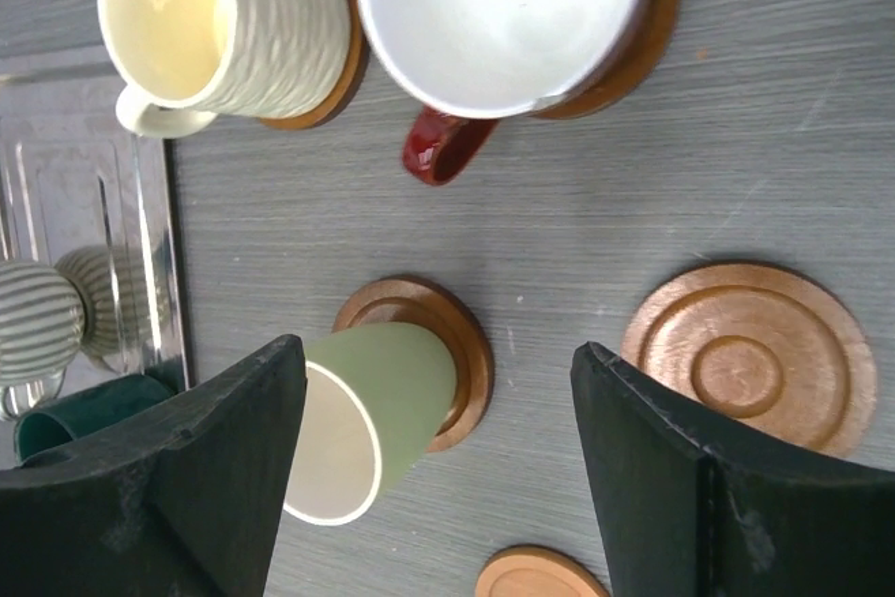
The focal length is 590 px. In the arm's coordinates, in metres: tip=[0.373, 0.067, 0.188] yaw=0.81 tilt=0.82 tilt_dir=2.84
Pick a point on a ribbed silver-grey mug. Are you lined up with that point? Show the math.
Ribbed silver-grey mug: at (8, 307)
Where the gripper would land, going straight down: (588, 263)
Gap right in the image ≈ -0.417 m
Gap up in the image ≈ -0.051 m
Image right, in the arm's axes = (cos(yaw), sin(yaw)) = (cos(0.81), sin(0.81)) = (0.689, 0.724)
Image up, in the arm's axes = (-sin(yaw), cos(yaw)) = (-0.724, 0.689)
Move = gap right · image right + gap up · image up = -0.417 · (0.689, 0.724) + (-0.051) · (-0.724, 0.689) = (-0.250, -0.337) m
Target = tip + move = (0.373, 0.067) + (-0.250, -0.337) = (0.123, -0.270) m
Length of the move = √((-0.250)² + (-0.337)²) = 0.420 m
Lined up (within 0.02 m)? 0.420 ≥ 0.02, so no
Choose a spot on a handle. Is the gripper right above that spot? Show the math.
Handle: at (446, 136)
Where the gripper would land, going straight down: (588, 263)
Gap right in the image ≈ -0.042 m
Gap up in the image ≈ 0.060 m
Image right, in the arm's axes = (cos(yaw), sin(yaw)) = (cos(0.81), sin(0.81)) = (0.689, 0.724)
Image up, in the arm's axes = (-sin(yaw), cos(yaw)) = (-0.724, 0.689)
Move = gap right · image right + gap up · image up = -0.042 · (0.689, 0.724) + 0.060 · (-0.724, 0.689) = (-0.072, 0.011) m
Target = tip + move = (0.373, 0.067) + (-0.072, 0.011) = (0.301, 0.078) m
Length of the move = √((-0.072)² + 0.011²) = 0.073 m
Lined up (within 0.02 m)? 0.073 ≥ 0.02, so no
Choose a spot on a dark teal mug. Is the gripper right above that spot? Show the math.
Dark teal mug: at (81, 413)
Where the gripper would land, going straight down: (588, 263)
Gap right in the image ≈ -0.340 m
Gap up in the image ≈ -0.120 m
Image right, in the arm's axes = (cos(yaw), sin(yaw)) = (cos(0.81), sin(0.81)) = (0.689, 0.724)
Image up, in the arm's axes = (-sin(yaw), cos(yaw)) = (-0.724, 0.689)
Move = gap right · image right + gap up · image up = -0.340 · (0.689, 0.724) + (-0.120) · (-0.724, 0.689) = (-0.147, -0.329) m
Target = tip + move = (0.373, 0.067) + (-0.147, -0.329) = (0.226, -0.262) m
Length of the move = √((-0.147)² + (-0.329)²) = 0.360 m
Lined up (within 0.02 m)? 0.360 ≥ 0.02, so no
